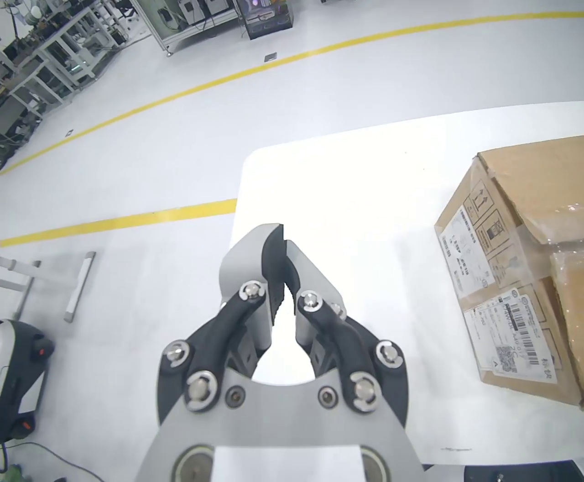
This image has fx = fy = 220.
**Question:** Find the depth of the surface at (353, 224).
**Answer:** 40.4cm

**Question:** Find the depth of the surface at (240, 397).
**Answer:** 6.3cm

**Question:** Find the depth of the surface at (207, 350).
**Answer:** 7.3cm

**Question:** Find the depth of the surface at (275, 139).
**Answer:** 144.0cm

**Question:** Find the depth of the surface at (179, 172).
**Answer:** 157.9cm

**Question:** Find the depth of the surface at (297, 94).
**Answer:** 157.2cm

